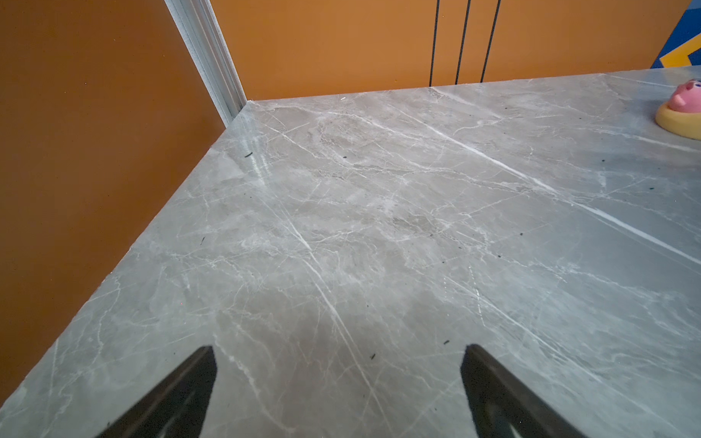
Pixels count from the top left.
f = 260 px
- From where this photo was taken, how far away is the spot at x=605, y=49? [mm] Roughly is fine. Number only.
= 347
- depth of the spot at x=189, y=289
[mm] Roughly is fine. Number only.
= 210
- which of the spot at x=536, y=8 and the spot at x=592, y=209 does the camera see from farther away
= spot at x=536, y=8
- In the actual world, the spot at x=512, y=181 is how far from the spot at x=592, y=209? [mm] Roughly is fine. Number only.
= 59
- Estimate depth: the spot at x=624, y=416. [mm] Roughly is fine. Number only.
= 133
